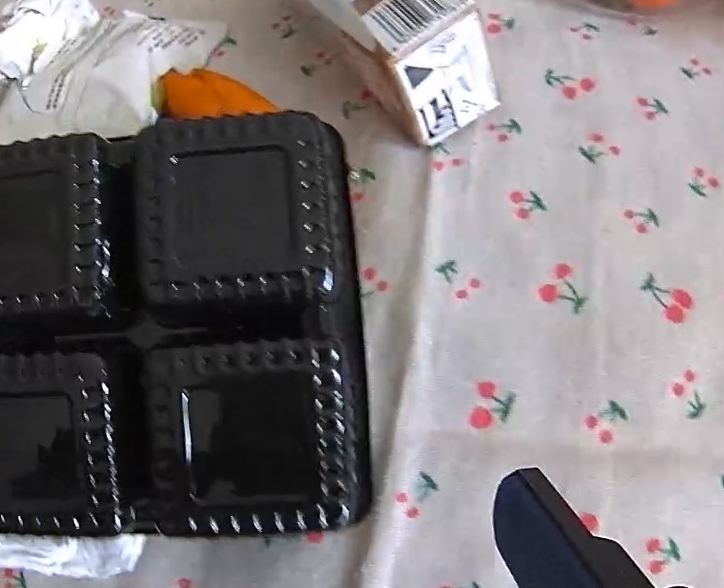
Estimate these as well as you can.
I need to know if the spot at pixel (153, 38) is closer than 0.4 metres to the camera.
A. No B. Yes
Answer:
B
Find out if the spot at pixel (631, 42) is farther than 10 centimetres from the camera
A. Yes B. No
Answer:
A
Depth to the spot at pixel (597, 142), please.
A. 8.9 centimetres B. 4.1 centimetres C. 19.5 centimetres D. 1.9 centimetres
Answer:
C
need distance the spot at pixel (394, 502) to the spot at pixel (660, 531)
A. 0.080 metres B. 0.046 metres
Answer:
A
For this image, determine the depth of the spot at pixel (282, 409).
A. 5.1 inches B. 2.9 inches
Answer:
A
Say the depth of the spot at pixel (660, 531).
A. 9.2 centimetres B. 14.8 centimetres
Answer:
B
